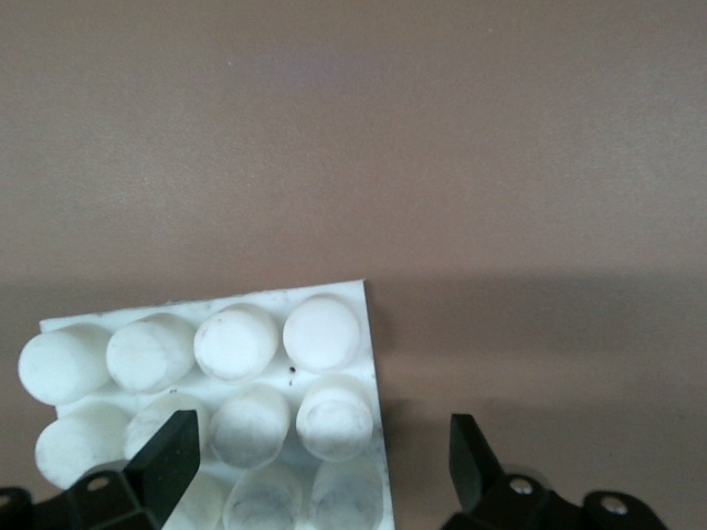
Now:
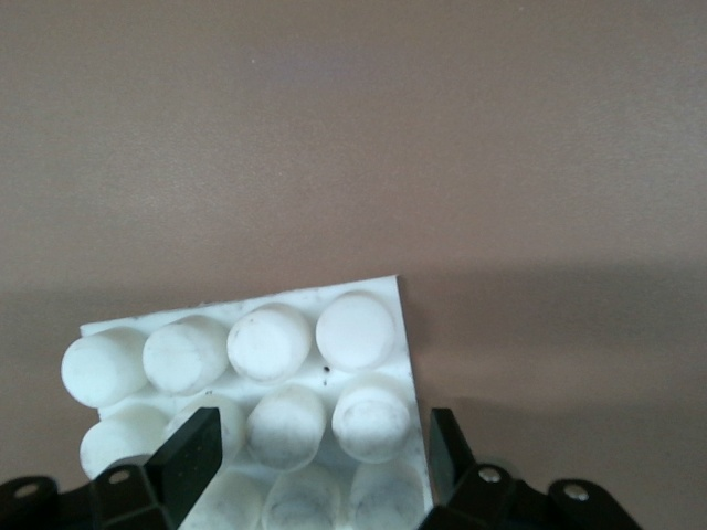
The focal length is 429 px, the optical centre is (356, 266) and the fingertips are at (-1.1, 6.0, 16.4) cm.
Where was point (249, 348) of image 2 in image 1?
[216, 347]
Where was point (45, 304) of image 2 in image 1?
[3, 297]
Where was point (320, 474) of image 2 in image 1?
[283, 472]
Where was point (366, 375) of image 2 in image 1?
[330, 376]
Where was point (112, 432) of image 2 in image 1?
[70, 430]
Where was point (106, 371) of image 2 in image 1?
[67, 368]
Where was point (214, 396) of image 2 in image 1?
[179, 395]
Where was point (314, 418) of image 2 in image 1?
[278, 417]
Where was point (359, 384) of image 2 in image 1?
[324, 385]
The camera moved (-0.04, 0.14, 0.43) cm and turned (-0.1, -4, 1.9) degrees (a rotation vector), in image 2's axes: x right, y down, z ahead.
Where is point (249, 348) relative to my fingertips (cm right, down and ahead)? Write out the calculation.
Match in image 1: (216, 347)
Lens distortion: small
With the camera's turn undone = (216, 347) rotated by (0.1, 4, -1.9) degrees = (251, 349)
Disparity in x = 251 - 249 = 2 px, too small to triangulate
Depth ~ 14.6 cm
Right of the camera = (x - centre x) * depth / focal length = (249 - 356) * 14.6 / 429 = -3.6 cm
Down from the camera = (y - centre y) * depth / focal length = (348 - 266) * 14.6 / 429 = 2.8 cm
From the fingertips = (right, down, depth) - fingertips = (-3.6, 2.8, 14.6) - (-1.1, 6.0, 16.4) = (-2.5, -3.2, -1.8) cm
If I closed now, would that point be between the fingertips? no
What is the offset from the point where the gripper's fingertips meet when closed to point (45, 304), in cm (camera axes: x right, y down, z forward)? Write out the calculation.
Match in image 1: (3, 297)
Lens distortion: small
With the camera's turn undone = (3, 297) rotated by (0.1, 4, -1.9) degrees = (52, 305)
Disparity in x = 52 - 45 = 7 px, too small to triangulate
Depth ~ 17.6 cm
Right of the camera = (x - centre x) * depth / focal length = (45 - 356) * 17.6 / 429 = -12.8 cm
Down from the camera = (y - centre y) * depth / focal length = (304 - 266) * 17.6 / 429 = 1.6 cm
From the fingertips = (right, down, depth) - fingertips = (-12.8, 1.6, 17.6) - (-1.1, 6.0, 16.4) = (-11.7, -4.4, 1.2) cm
If I closed now, would that point be between the fingertips? no
